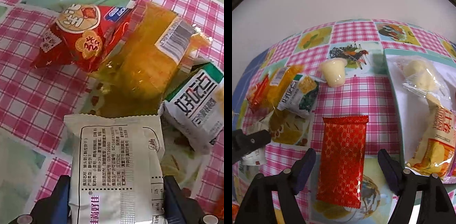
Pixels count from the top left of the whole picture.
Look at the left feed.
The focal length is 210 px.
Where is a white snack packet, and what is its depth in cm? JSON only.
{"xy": [116, 176], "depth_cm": 10.7}
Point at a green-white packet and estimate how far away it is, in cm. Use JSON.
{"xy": [205, 104], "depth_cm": 15.5}
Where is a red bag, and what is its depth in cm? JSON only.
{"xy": [81, 39], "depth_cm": 13.1}
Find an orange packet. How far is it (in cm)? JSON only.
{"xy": [147, 60], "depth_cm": 14.2}
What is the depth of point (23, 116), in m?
0.17
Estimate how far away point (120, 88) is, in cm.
15.3
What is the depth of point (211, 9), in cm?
20.9
